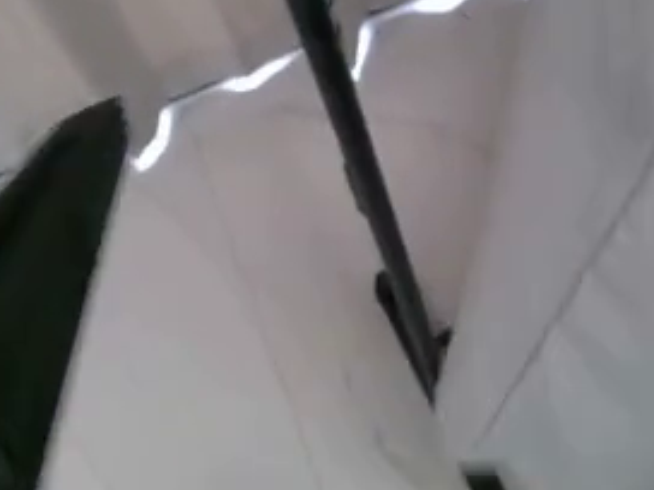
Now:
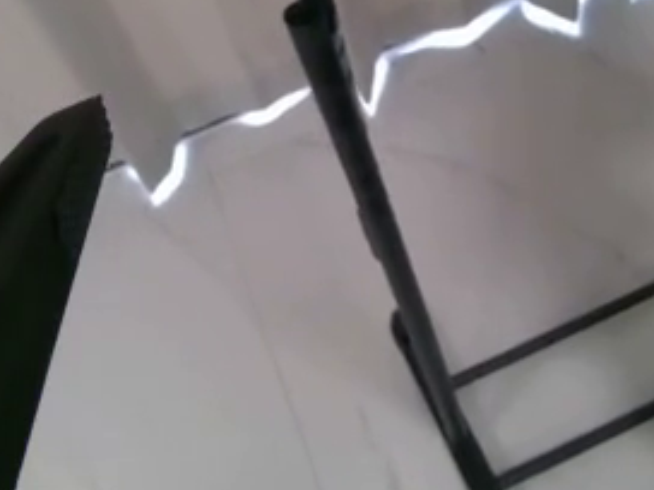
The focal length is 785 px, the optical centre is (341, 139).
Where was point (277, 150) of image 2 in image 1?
[262, 116]
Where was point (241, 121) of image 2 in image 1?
[226, 87]
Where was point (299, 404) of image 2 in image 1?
[285, 364]
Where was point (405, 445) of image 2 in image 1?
[388, 402]
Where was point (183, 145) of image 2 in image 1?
[169, 111]
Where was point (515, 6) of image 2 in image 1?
out of view
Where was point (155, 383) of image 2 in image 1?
[142, 344]
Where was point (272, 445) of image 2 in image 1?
[259, 403]
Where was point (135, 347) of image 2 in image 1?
[122, 310]
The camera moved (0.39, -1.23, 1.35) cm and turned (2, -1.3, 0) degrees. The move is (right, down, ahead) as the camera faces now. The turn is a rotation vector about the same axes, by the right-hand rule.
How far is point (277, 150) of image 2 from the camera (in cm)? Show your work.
In image 1: (262, 116)
Lens distortion: small
Without the rotation = (262, 116) rotated by (-2, 1.3, 0) degrees = (280, 143)
Parallax in y = 143 - 150 = -7 px, too small to triangulate
Depth ≈ 146.4 cm
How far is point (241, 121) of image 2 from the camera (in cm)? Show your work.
In image 1: (226, 87)
Lens distortion: small
Without the rotation = (226, 87) rotated by (-2, 1.3, 0) degrees = (244, 115)
Parallax in y = 115 - 121 = -6 px, too small to triangulate
Depth ≈ 152.3 cm
